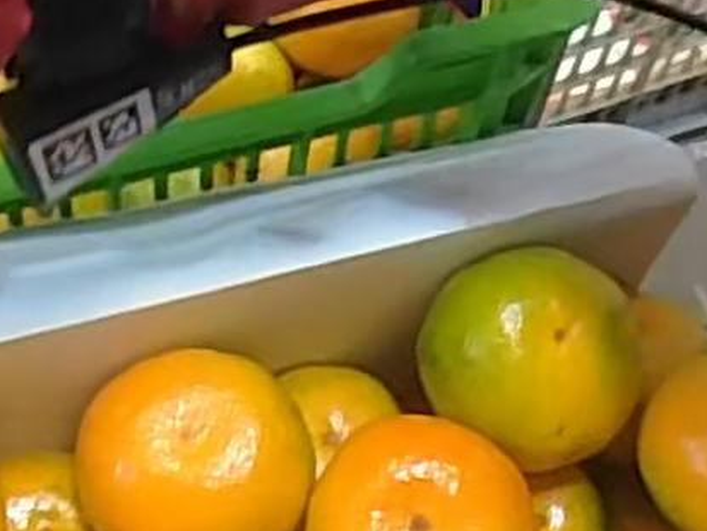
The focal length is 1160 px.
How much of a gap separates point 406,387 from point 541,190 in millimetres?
82

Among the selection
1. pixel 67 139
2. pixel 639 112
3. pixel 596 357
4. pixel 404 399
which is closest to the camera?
pixel 67 139

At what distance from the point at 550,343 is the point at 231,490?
10.2cm

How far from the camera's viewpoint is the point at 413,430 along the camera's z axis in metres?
0.336

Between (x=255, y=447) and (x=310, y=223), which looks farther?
(x=310, y=223)

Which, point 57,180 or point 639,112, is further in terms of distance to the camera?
point 639,112

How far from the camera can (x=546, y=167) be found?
38.7 cm

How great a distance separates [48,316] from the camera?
1.057 ft

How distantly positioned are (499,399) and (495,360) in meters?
0.012

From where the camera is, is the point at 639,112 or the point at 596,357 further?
the point at 639,112

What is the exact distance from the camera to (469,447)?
1.089ft

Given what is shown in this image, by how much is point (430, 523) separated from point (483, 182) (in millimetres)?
118

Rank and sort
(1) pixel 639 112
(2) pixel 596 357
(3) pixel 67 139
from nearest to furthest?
(3) pixel 67 139 < (2) pixel 596 357 < (1) pixel 639 112

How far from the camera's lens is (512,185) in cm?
37.9

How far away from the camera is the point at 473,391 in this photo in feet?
1.142

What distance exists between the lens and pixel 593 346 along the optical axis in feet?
1.139

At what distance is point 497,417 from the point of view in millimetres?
348

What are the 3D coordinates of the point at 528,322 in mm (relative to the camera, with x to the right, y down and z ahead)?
(51, 17, 349)

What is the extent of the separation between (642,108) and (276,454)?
0.554 m

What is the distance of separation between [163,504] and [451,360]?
0.094 meters

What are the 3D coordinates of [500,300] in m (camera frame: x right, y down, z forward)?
(0.044, 0.010, 0.356)

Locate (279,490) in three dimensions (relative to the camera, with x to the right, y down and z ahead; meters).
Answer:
(-0.021, 0.063, 0.326)

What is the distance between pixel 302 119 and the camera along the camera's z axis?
1.377 feet
